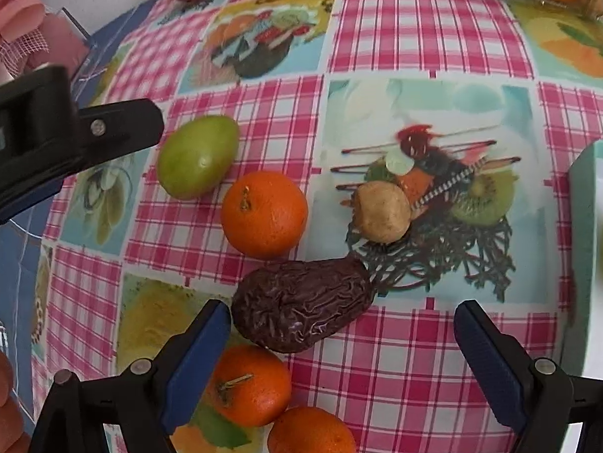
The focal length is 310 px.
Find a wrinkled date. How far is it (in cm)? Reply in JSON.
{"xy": [302, 303], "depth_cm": 10.6}
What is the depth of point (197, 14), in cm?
23.0
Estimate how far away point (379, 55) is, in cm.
15.9
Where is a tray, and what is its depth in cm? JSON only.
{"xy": [582, 236], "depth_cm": 9.6}
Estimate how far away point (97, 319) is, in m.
0.154
